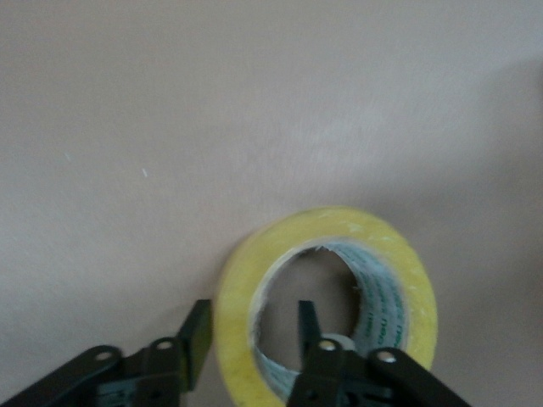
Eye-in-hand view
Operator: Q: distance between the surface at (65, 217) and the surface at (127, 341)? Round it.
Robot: 7 cm
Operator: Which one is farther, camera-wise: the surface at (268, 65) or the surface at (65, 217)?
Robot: The surface at (268, 65)
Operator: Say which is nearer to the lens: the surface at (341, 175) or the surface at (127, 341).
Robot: The surface at (127, 341)
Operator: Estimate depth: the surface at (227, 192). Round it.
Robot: 19 cm
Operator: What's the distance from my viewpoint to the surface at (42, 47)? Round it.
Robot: 17 cm
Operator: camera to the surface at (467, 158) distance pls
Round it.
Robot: 23 cm
